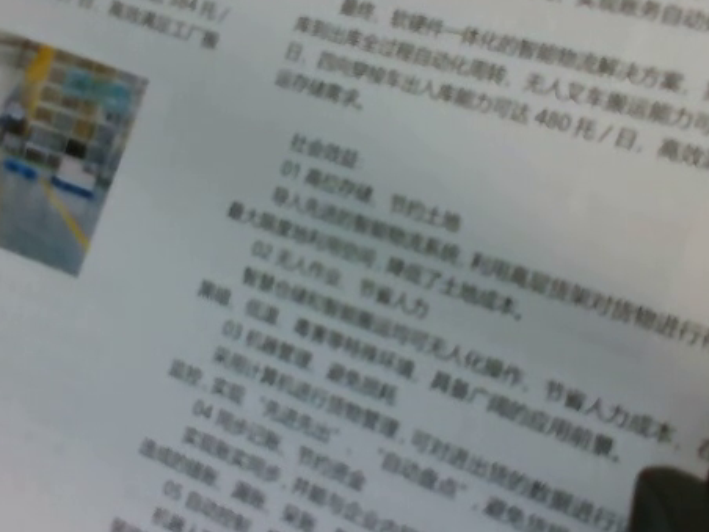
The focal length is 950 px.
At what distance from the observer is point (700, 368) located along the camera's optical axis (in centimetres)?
13.4

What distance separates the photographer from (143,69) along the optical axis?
0.543 ft

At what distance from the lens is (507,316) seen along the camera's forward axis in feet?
0.47

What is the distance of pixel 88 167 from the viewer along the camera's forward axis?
16.7 cm

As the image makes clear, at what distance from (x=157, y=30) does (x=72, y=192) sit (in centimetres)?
3.2

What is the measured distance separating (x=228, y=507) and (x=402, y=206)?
5.6 cm

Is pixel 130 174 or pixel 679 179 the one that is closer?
pixel 679 179

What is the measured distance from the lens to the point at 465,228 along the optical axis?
5.75 inches

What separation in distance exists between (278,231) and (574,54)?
0.05 meters

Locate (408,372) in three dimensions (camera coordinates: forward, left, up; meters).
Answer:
(0.146, -0.008, -0.016)

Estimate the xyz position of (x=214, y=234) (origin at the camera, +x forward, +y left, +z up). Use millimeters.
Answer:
(159, 24, 5)

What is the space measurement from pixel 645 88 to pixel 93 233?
0.09 m

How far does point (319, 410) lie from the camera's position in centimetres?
15.0

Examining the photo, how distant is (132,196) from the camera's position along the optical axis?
164 mm

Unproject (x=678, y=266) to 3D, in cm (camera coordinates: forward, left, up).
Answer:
(13.7, -4.6, 0.0)

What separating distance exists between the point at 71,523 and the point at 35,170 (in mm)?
62

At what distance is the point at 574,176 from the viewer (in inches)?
5.60

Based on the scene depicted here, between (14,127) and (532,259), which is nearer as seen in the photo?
(532,259)

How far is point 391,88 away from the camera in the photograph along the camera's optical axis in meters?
0.15

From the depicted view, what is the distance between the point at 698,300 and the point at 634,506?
34 mm
